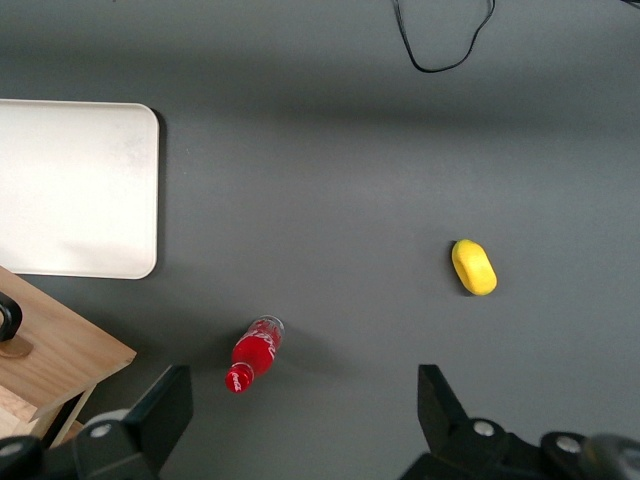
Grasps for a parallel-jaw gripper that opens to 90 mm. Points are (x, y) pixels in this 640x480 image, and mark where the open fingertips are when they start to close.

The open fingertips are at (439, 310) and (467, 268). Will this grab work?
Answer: No

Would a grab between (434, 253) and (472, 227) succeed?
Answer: No

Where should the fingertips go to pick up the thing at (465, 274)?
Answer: [[455, 286], [485, 245]]

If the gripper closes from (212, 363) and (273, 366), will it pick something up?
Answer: Yes

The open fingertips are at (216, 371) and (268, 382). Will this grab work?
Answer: Yes

